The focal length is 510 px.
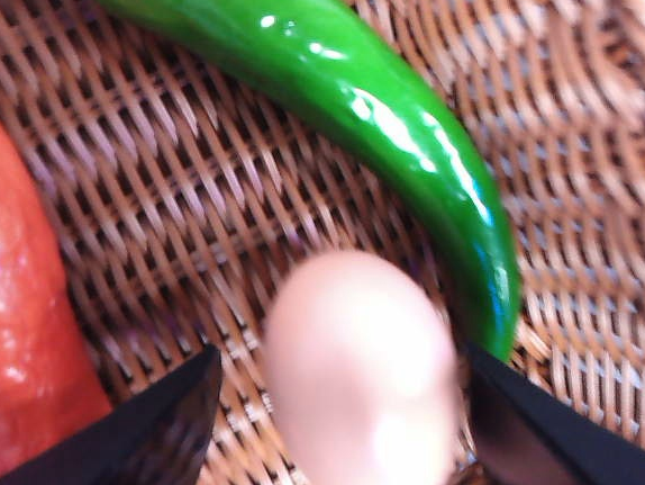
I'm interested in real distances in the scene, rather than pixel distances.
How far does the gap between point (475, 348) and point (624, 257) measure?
1.61 inches

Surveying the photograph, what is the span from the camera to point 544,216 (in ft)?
0.419

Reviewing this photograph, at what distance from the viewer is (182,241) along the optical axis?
0.444 feet

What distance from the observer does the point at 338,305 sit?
0.368ft

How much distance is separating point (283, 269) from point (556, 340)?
82mm

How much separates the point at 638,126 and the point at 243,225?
95 millimetres

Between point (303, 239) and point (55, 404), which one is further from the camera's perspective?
point (303, 239)

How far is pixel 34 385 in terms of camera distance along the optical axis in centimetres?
10.8

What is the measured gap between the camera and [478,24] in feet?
0.386

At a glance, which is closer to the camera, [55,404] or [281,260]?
[55,404]

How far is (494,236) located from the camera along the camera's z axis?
123 mm

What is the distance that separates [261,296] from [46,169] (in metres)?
0.061

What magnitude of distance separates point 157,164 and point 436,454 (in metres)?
0.095

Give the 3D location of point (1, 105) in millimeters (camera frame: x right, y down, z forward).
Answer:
(-76, -32, 124)

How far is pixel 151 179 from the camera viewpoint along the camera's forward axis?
133 millimetres

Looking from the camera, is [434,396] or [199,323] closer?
[434,396]

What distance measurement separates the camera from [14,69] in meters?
0.125

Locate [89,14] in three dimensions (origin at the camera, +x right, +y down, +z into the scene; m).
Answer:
(-0.056, -0.055, 0.124)

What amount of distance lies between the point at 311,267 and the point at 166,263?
0.040 meters

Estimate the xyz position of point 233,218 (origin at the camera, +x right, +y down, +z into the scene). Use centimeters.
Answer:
(-2.4, -0.6, 13.6)

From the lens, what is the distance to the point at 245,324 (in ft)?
0.463
